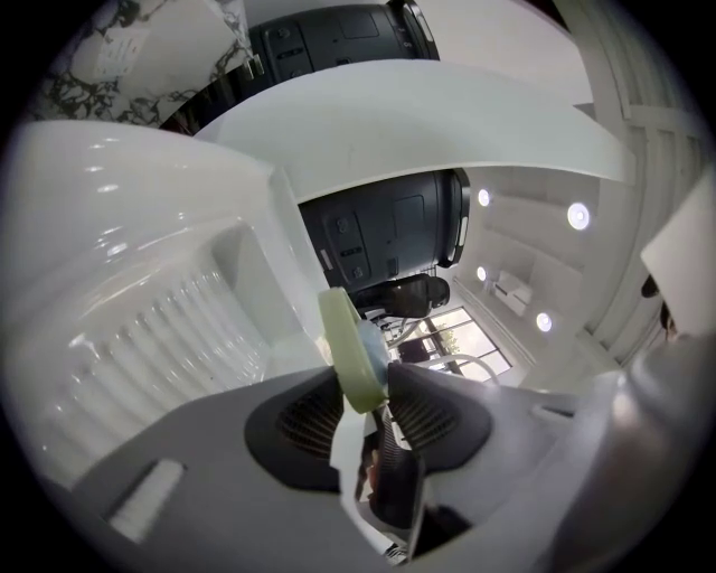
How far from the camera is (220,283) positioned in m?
0.163

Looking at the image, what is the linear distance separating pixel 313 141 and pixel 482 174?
6.050 metres

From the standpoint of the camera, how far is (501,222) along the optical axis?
4.012 m

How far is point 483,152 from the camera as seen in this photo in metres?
0.230

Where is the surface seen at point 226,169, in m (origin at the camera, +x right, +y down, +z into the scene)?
(-0.125, -0.108, 0.114)

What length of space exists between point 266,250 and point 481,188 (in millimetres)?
6183

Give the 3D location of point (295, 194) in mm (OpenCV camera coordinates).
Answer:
(-109, -153, 253)

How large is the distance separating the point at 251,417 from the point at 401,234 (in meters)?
0.665

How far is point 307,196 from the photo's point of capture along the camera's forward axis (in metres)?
0.260

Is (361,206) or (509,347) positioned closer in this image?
(361,206)

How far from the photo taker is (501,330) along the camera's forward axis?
12.832ft

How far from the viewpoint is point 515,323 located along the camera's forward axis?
3.715 metres

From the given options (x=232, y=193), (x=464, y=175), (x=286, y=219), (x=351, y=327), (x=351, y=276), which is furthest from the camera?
(x=351, y=276)

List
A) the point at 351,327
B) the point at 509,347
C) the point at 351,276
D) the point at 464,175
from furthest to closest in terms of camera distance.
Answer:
the point at 509,347, the point at 351,276, the point at 464,175, the point at 351,327

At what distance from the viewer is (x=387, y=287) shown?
1174 millimetres

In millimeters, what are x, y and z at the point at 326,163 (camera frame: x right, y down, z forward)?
(-56, -195, 234)

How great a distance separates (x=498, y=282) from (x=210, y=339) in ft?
20.998

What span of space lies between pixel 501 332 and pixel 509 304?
936mm

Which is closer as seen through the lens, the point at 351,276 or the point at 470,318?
the point at 351,276

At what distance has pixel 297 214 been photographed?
0.248 meters

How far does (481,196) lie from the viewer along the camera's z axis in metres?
4.172

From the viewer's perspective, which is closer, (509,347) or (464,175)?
(464,175)

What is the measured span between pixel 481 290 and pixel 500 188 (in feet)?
11.319
